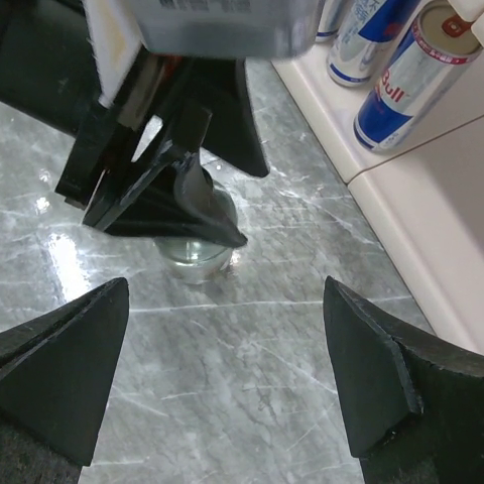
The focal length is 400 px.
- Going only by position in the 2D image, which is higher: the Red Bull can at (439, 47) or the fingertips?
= the Red Bull can at (439, 47)
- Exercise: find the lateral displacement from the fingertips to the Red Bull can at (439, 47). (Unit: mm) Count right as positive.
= 144
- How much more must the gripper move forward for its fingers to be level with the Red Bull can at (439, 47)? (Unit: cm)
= 19.7
